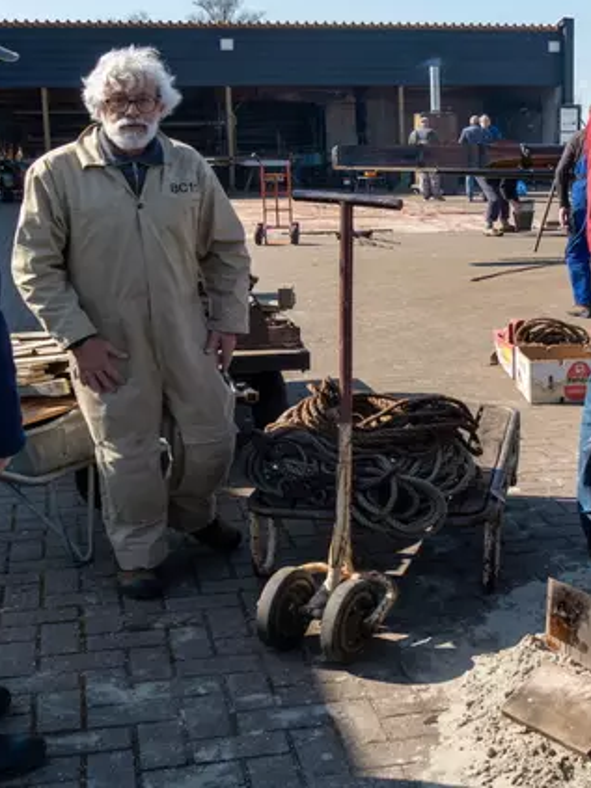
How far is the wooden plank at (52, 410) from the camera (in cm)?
402.3
